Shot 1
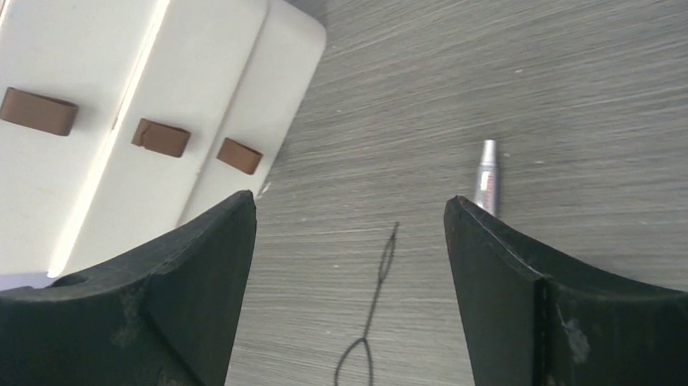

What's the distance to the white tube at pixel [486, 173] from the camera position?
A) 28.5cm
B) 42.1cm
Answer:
A
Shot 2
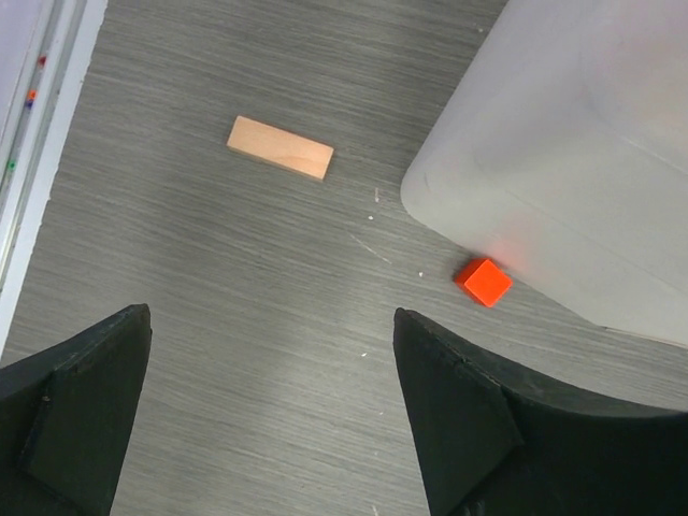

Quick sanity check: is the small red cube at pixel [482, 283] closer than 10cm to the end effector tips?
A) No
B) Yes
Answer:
A
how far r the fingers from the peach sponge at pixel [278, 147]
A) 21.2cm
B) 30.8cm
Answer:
A
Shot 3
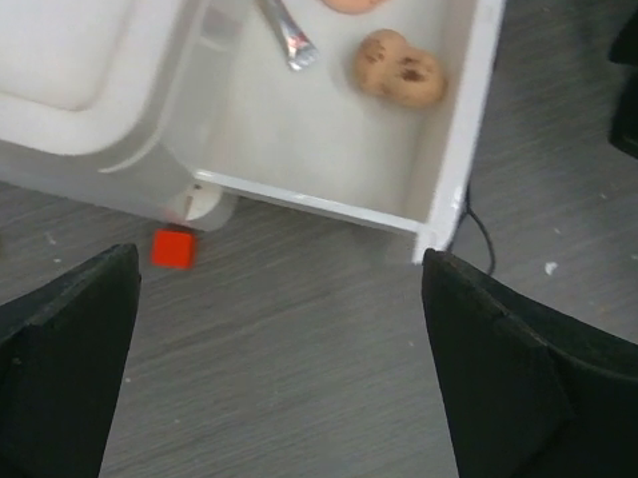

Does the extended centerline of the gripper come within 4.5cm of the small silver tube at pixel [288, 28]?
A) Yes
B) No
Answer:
B
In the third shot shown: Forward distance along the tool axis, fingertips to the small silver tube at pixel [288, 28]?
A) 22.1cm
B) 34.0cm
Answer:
A
